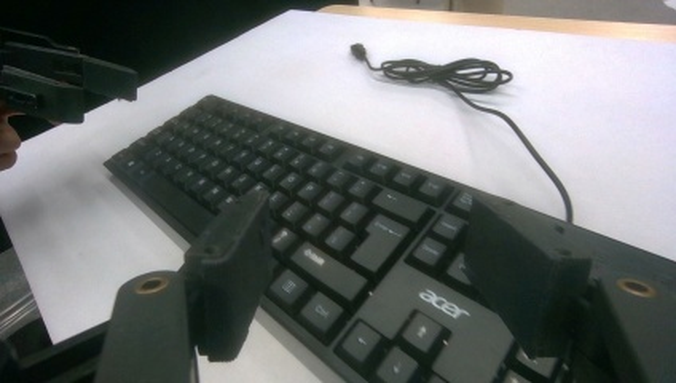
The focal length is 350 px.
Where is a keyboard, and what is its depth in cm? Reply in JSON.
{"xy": [372, 296], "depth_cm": 17.0}
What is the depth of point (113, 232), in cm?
26.9
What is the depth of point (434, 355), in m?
0.145
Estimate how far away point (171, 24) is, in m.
0.562
